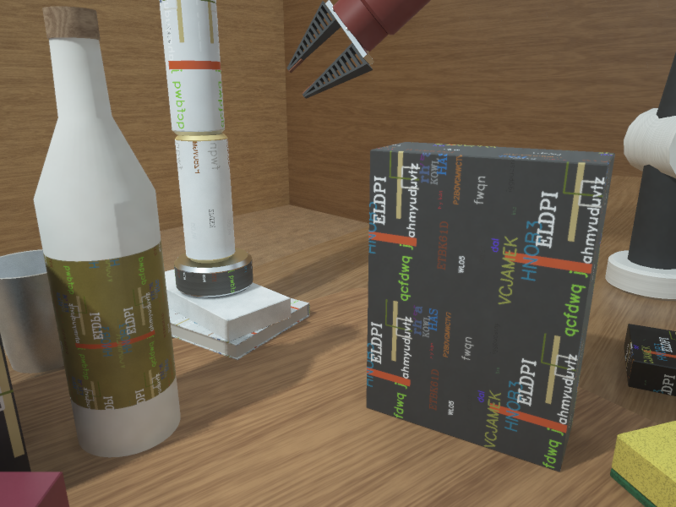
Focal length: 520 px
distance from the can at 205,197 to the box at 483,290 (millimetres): 307
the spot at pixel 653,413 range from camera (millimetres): 428
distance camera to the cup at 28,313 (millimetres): 466
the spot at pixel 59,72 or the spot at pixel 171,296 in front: spot at pixel 59,72
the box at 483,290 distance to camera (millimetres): 353
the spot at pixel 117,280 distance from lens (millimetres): 342
